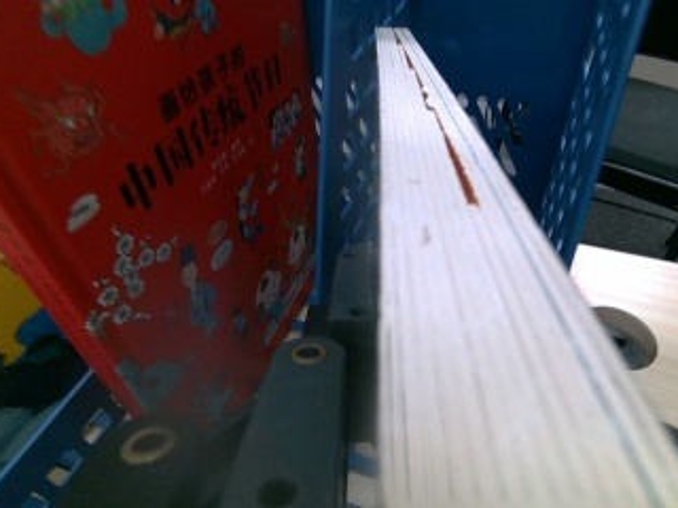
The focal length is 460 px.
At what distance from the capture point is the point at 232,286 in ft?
0.735

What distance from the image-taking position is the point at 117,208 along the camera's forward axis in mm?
151

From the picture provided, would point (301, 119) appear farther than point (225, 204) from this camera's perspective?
Yes

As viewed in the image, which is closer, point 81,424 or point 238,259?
point 81,424

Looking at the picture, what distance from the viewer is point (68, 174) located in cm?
13.2

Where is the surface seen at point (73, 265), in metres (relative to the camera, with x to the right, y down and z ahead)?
(-0.078, 0.003, 0.140)

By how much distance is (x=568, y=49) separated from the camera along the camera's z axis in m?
0.208

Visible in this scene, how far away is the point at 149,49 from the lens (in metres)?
0.150

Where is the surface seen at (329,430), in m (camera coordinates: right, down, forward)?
(-0.001, 0.023, 0.060)

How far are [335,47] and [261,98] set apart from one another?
0.085 meters

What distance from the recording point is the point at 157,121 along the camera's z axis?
0.523ft

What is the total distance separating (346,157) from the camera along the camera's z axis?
6.84 inches

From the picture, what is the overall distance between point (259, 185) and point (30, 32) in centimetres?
12.1

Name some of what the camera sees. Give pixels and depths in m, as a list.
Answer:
- red book [164, 212]: 0.171 m

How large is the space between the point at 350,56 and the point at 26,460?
182mm

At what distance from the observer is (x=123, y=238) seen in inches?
6.12

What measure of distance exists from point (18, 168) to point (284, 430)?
0.103m

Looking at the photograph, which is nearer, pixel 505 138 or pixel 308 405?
pixel 308 405
